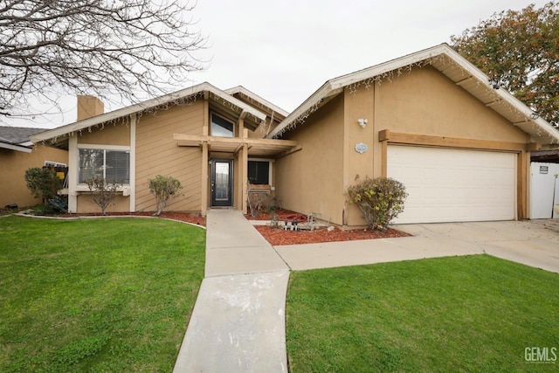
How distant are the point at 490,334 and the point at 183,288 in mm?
3287

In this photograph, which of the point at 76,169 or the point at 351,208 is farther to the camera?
the point at 76,169

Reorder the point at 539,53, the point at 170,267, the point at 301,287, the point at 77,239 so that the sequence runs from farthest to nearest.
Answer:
the point at 539,53, the point at 77,239, the point at 170,267, the point at 301,287

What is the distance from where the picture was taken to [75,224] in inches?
269

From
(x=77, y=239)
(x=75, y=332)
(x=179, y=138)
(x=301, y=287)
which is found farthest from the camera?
(x=179, y=138)

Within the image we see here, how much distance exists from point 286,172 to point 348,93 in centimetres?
520

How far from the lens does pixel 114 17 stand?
409 cm

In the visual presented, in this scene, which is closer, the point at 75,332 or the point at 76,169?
the point at 75,332

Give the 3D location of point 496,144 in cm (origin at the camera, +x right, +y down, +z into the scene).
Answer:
(713, -138, 809)

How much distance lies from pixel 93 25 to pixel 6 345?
4.53 meters

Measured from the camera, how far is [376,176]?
6.96 metres

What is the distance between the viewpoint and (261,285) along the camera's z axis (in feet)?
10.7

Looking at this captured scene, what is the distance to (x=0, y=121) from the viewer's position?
4676 millimetres

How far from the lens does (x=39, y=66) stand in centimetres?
395

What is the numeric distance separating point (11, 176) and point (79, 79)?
11.0 m

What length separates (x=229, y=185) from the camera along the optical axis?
38.8 ft

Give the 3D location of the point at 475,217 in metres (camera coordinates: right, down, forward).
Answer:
(6.52, 1.05, 8.20)

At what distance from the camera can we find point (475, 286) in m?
3.34

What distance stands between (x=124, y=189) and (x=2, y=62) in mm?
5916

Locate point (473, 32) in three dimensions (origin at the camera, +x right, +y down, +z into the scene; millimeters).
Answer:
(12723, -10064, 16141)

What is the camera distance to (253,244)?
17.1 feet

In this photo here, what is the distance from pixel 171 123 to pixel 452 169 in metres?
10.1

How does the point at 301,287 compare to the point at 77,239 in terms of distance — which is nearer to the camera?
the point at 301,287
